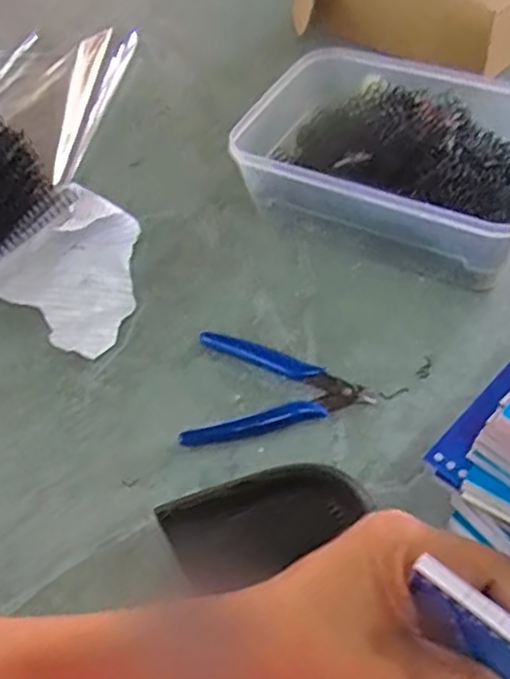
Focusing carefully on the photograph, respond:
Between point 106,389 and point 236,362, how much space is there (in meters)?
0.091

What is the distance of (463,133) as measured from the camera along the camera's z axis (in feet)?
1.764

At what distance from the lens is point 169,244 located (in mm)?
560

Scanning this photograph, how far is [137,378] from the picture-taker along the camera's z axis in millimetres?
468

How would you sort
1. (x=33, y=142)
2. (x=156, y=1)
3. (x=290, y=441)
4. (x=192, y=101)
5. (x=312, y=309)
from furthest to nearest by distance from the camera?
(x=156, y=1)
(x=192, y=101)
(x=33, y=142)
(x=312, y=309)
(x=290, y=441)

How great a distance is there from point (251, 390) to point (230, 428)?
1.48 inches

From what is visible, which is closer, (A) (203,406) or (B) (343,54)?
(A) (203,406)

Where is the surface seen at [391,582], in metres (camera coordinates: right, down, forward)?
(0.048, 0.085, 0.233)

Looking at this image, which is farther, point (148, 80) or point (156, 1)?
point (156, 1)

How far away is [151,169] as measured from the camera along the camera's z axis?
24.86 inches

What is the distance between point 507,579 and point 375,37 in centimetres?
60.5

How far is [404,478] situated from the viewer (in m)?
0.398

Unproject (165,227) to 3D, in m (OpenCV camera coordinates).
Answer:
(-0.076, -0.095, 0.579)

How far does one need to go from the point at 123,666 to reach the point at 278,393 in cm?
22.3

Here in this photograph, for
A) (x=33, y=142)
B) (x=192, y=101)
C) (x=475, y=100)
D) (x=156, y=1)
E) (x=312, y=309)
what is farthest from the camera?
(x=156, y=1)

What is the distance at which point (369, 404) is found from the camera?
0.433 meters

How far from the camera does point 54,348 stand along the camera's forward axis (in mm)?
497

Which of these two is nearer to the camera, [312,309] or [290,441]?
[290,441]

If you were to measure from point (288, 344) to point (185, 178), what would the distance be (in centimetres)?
22.0

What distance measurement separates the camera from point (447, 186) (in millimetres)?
488

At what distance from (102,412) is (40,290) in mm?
133

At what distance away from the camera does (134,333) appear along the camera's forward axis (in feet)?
1.617

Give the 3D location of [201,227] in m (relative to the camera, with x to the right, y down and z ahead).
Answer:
(-0.045, -0.095, 0.578)
